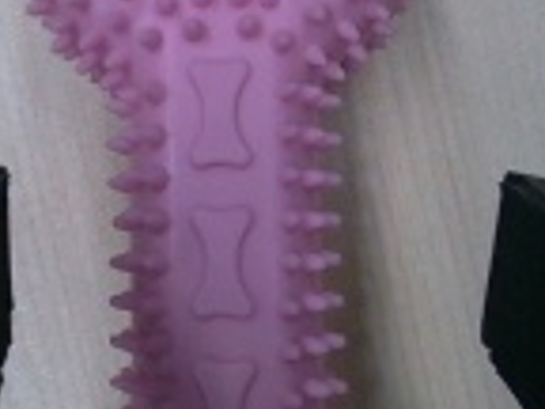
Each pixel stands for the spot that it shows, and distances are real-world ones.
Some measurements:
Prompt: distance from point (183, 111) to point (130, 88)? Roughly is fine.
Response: about 1 centimetre

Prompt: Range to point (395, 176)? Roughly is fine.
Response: about 14 centimetres

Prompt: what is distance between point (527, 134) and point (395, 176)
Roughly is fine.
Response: about 2 centimetres

